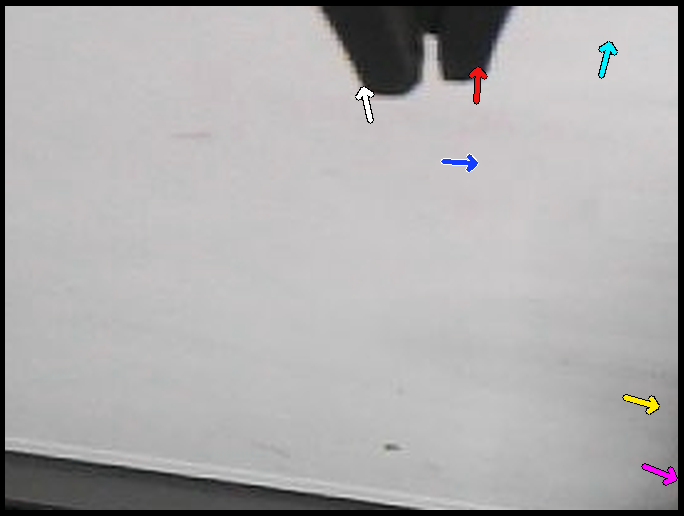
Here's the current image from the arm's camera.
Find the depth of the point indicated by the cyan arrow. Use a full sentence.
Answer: Looking through the camera, the point indicated by the cyan arrow is about 0.373 metres away.
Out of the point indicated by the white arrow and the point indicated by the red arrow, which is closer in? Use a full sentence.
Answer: In the comparison between the point indicated by the white arrow and the point indicated by the red arrow, the closer to the camera is the point indicated by the red arrow.
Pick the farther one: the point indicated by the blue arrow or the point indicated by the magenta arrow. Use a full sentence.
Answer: Between the point indicated by the blue arrow and the point indicated by the magenta arrow, the object deeper in the scene is the point indicated by the magenta arrow.
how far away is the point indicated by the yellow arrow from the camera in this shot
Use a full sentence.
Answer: The camera is separated from the point indicated by the yellow arrow by 0.577 metres.
